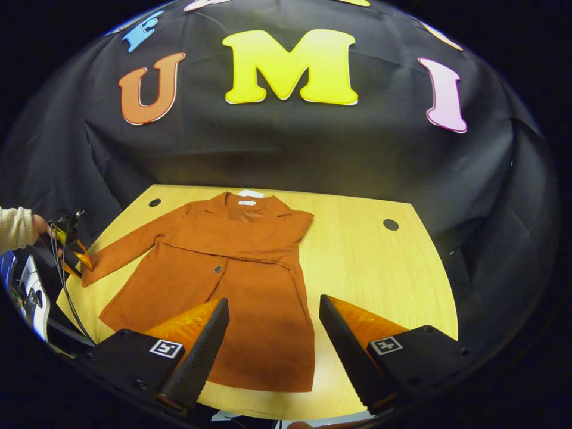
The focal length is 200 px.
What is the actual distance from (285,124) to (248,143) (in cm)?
13.2

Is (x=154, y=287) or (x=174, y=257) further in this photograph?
(x=174, y=257)

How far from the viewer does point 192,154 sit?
57.8 cm

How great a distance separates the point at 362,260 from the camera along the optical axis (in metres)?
0.433

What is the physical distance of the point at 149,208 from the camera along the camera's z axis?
607 mm

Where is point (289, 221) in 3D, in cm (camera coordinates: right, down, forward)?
(1.1, 2.1, 51.5)

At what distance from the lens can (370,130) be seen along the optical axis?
0.453 m

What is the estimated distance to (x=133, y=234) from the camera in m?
0.472

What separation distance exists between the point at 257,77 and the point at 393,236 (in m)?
0.629

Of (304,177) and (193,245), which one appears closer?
(193,245)

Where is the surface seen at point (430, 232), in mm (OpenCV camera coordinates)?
(646, 82, 675)

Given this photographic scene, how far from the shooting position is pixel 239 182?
0.676 meters

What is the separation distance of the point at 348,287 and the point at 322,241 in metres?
0.157

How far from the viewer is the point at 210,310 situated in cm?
11.4

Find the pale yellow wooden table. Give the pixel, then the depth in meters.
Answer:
[368,274], 0.399 meters

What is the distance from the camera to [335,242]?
48.5cm

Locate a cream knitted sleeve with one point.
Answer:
[11,227]

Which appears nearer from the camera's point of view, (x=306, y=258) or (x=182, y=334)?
(x=182, y=334)

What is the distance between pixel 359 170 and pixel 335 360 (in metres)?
0.576
